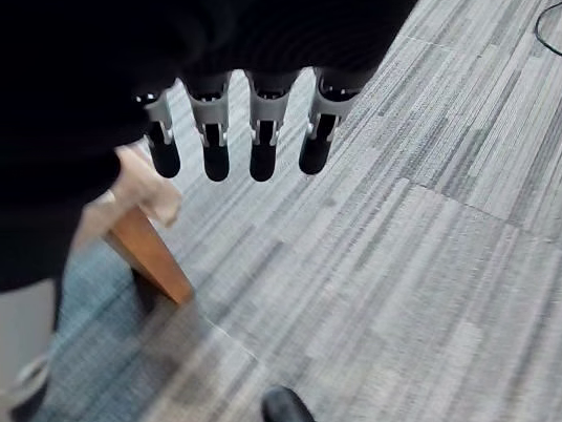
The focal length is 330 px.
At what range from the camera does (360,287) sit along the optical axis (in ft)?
2.11

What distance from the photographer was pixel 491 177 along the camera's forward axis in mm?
780

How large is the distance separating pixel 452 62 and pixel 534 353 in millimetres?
766

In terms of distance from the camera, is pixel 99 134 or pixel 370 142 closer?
pixel 99 134

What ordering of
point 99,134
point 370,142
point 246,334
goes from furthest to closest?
point 370,142, point 246,334, point 99,134

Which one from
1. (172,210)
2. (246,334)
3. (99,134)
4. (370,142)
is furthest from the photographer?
(370,142)

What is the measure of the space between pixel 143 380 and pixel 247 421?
20.1 cm

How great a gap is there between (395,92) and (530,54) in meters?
0.41

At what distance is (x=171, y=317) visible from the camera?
610 mm

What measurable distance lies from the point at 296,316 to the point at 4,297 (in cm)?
54.7

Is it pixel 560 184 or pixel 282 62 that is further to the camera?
pixel 560 184

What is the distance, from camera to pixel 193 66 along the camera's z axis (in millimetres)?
86

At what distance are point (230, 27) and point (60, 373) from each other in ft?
2.29

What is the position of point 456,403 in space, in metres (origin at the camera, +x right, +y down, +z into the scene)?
(0.290, 0.319, 0.536)

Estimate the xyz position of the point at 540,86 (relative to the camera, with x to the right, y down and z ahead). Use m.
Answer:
(0.667, -0.316, 0.936)

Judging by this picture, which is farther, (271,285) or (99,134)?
(271,285)

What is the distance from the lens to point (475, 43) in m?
1.03

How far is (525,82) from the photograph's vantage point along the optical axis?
94.4 cm

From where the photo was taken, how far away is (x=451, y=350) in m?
0.58

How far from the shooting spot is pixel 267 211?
0.73m

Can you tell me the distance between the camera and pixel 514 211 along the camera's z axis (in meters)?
0.73

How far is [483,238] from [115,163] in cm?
75.7

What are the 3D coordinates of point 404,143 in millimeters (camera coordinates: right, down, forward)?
(292, -158, 832)
